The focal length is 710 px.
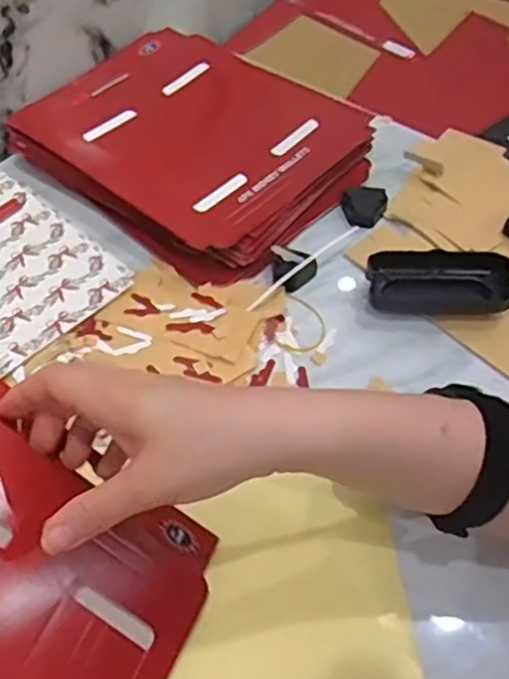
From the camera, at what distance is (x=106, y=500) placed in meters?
0.329

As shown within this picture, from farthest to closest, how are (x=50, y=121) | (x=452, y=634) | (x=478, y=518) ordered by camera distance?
(x=50, y=121), (x=452, y=634), (x=478, y=518)

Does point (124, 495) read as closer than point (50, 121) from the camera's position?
Yes

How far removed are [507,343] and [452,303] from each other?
0.171 feet

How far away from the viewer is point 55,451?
1.322 feet

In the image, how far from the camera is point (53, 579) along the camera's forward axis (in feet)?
1.199

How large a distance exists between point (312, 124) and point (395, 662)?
455 mm

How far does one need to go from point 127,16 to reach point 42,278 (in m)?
0.320

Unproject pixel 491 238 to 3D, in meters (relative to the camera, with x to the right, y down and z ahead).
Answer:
(0.201, -0.085, 0.605)

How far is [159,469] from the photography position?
32.2cm

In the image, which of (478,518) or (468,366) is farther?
(468,366)

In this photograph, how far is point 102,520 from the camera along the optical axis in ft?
1.098

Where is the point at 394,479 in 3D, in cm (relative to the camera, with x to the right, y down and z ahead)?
(7.2, 7.2, 36.3)

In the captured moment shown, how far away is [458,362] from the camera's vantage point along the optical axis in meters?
0.537

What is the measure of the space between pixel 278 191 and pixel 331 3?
0.493 meters

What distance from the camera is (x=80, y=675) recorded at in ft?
1.187

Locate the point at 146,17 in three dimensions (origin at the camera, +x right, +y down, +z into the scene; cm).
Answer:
(-11.3, -33.6, 75.6)

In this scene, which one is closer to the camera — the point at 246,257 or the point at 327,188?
the point at 246,257

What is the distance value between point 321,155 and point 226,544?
1.188 ft

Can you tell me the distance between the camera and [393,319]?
55.9 cm

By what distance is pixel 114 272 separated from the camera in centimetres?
58.0

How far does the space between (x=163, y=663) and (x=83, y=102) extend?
1.642 ft

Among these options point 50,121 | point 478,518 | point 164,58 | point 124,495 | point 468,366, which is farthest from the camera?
point 164,58
